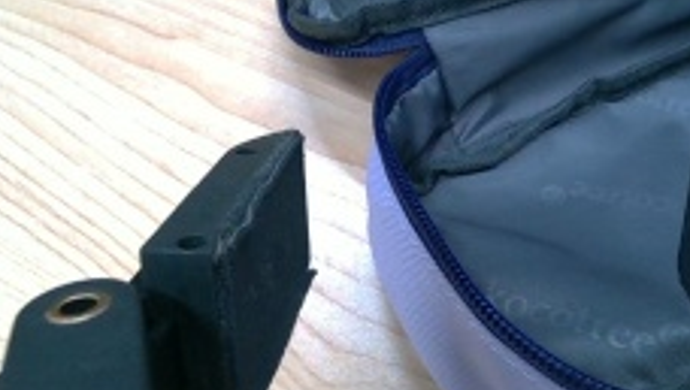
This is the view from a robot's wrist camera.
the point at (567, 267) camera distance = 165 millimetres
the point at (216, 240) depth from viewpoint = 75 millimetres
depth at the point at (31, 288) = 201 millimetres
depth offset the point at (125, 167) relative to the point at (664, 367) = 86 millimetres
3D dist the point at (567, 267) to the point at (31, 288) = 149 millimetres
